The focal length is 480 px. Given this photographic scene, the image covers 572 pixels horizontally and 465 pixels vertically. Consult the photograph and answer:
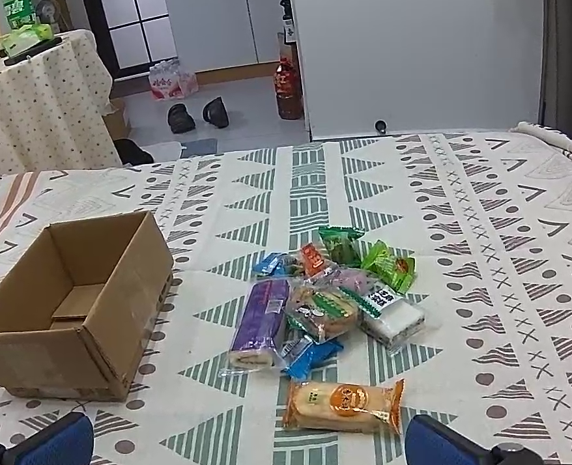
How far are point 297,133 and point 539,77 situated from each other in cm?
103.5

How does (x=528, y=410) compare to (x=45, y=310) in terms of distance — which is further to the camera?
(x=45, y=310)

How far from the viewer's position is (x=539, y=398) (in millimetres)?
357

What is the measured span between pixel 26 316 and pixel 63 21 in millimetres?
3259

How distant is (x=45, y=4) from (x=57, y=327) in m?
3.141

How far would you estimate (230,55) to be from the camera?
2835 mm

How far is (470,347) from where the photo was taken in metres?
0.428

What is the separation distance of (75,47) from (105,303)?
922 mm

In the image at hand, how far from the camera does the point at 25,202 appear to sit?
2.833 ft

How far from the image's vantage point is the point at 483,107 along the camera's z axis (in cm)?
172.7

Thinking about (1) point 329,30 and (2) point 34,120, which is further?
(1) point 329,30

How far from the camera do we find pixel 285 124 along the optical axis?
2.167 meters

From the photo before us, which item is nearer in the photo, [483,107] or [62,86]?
[62,86]

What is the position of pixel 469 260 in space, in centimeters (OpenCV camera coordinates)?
(21.7, 2.8, 54.8)

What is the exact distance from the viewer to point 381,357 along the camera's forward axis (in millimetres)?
434

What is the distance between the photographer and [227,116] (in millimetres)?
2242

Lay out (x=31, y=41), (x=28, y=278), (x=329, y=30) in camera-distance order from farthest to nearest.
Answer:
1. (x=329, y=30)
2. (x=31, y=41)
3. (x=28, y=278)

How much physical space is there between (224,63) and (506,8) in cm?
180.7

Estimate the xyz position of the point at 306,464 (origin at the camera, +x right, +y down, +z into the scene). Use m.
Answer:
(0.019, 0.182, 0.355)

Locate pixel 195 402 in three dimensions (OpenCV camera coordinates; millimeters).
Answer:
(-82, 153, 416)

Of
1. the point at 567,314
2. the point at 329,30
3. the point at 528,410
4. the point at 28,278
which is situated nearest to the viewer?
the point at 528,410

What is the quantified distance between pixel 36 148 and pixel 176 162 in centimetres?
41.4

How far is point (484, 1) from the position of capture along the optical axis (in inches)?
59.01
